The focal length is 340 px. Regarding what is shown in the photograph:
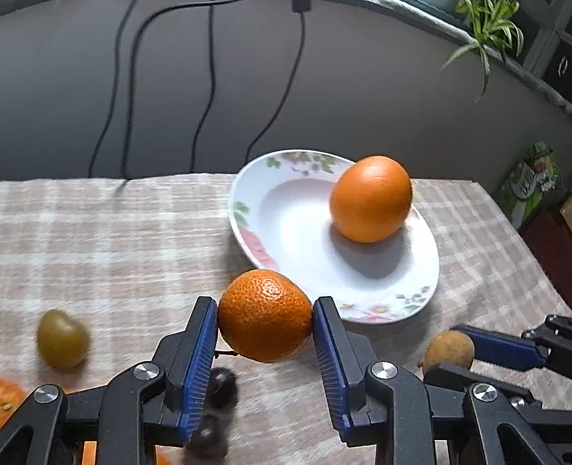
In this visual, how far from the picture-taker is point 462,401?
0.071 m

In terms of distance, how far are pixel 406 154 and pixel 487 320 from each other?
0.370 meters

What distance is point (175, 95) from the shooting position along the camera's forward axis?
0.368 metres

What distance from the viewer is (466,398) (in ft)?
0.230

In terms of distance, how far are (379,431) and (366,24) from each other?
436 millimetres

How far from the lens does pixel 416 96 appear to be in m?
0.480

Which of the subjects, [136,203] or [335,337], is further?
[136,203]

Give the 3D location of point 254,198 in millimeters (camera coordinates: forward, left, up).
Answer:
(263, 25, 26)

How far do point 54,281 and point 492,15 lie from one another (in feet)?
1.693

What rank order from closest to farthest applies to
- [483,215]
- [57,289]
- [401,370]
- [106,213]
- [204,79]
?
[401,370]
[57,289]
[106,213]
[204,79]
[483,215]

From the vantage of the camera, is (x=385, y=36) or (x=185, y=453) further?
(x=385, y=36)

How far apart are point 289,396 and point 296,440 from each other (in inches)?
1.11

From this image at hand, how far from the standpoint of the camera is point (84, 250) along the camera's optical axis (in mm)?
210

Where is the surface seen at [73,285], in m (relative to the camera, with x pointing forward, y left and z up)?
(0.191, 0.139, -0.036)

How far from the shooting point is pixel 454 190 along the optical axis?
0.432 m

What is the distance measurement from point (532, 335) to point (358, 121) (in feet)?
1.339

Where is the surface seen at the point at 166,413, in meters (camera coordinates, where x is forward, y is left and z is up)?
(0.070, 0.028, -0.043)

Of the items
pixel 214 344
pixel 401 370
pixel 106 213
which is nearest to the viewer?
pixel 401 370

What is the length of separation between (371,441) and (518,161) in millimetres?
894

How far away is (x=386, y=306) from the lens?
22.7cm

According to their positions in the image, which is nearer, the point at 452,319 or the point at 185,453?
the point at 185,453

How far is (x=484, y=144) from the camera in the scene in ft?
2.048

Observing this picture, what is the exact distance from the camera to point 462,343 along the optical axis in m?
0.148
